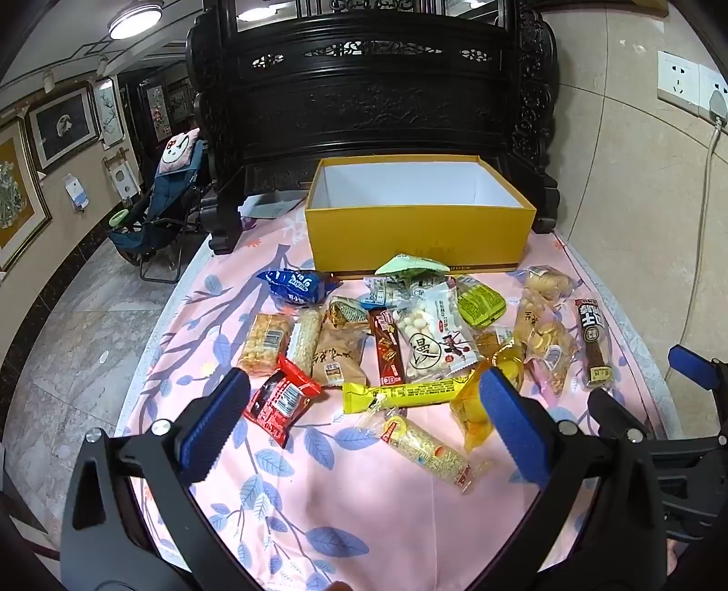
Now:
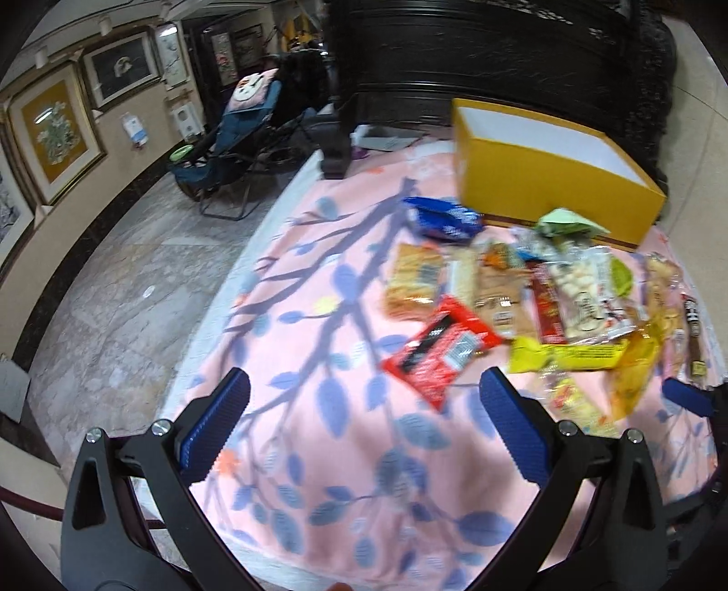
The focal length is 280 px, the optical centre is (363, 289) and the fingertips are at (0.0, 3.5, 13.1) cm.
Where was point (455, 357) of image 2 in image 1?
[283, 406]
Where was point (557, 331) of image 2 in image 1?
[394, 372]
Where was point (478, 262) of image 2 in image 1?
[318, 321]
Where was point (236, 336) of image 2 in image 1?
[148, 397]
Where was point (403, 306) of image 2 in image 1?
[254, 366]
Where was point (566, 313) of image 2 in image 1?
[408, 353]
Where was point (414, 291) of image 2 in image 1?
[260, 354]
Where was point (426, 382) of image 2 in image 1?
[268, 425]
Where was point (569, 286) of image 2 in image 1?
[408, 328]
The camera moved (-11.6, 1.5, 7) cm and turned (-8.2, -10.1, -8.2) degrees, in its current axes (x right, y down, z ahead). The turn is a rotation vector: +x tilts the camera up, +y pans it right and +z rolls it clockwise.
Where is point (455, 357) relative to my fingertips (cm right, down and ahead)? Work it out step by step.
In image 1: (283, 406)
Lens distortion: too large to triangulate
Estimated depth: about 20.3 cm
Right of the camera: about 7.1 cm
Down from the camera: about 5.3 cm
Offset = (right, down, depth) - fingertips = (7.1, 5.3, 20.3) - (0.0, 3.5, 13.1) = (7.1, 1.8, 7.2) cm
Is that point where the fingertips would close? no
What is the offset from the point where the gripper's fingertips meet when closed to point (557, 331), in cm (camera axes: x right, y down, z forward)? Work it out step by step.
In image 1: (394, 372)
Lens distortion: too large to triangulate
Estimated depth: about 22.3 cm
Right of the camera: about 18.9 cm
Down from the camera: about 4.2 cm
Offset = (right, down, depth) - fingertips = (18.9, 4.2, 22.3) - (0.0, 3.5, 13.1) = (18.9, 0.7, 9.2) cm
Is that point where the fingertips would close? no
